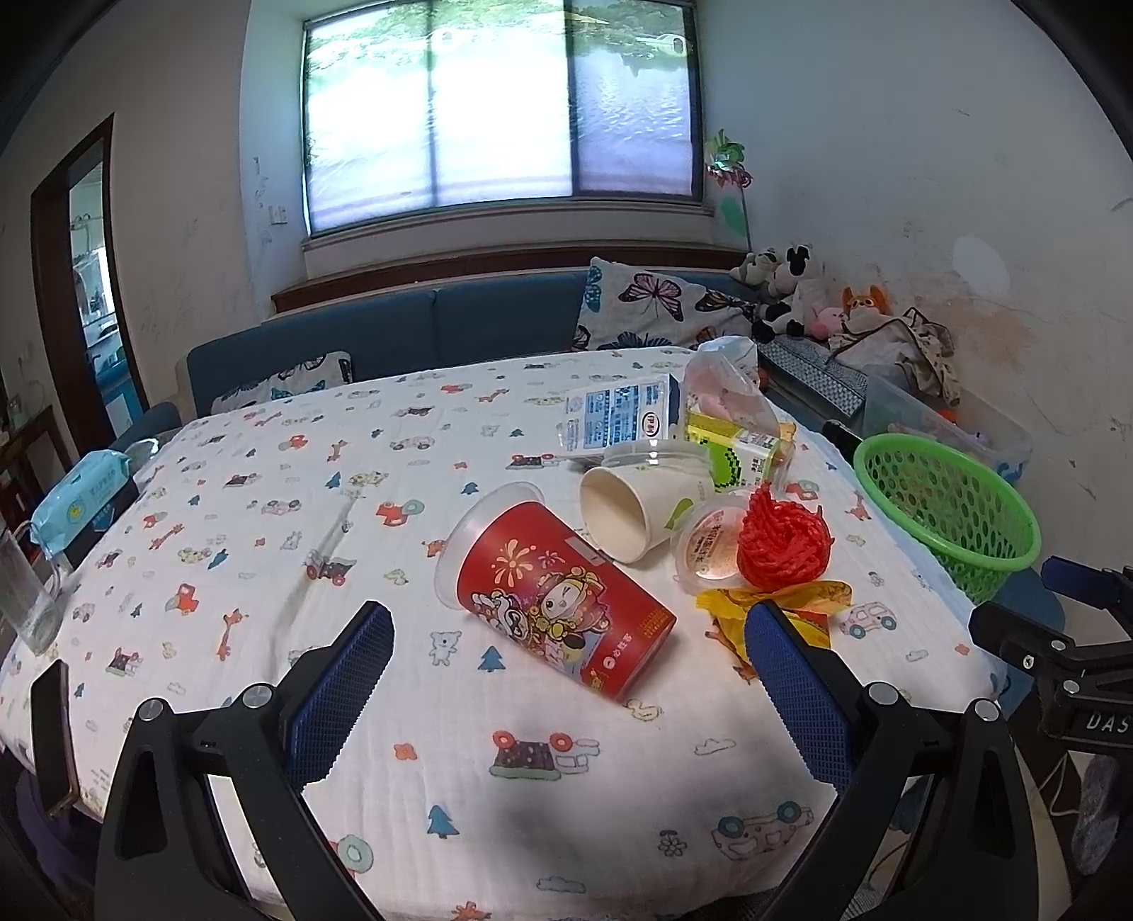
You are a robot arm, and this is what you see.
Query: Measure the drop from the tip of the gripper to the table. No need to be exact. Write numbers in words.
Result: One hundred twenty-three millimetres
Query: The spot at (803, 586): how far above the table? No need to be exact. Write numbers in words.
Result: Forty-three millimetres
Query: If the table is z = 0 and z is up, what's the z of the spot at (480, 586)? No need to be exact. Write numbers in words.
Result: Fifty-six millimetres
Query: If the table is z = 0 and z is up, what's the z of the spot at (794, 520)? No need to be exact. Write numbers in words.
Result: Sixty-one millimetres
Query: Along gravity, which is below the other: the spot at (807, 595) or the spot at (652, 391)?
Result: The spot at (807, 595)
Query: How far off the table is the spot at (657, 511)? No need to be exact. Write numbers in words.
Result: Forty-nine millimetres
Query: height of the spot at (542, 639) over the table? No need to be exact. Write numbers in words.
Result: Forty-three millimetres
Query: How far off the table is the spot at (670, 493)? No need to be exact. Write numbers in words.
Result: Fifty-two millimetres
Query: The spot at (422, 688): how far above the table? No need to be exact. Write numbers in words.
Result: Zero millimetres
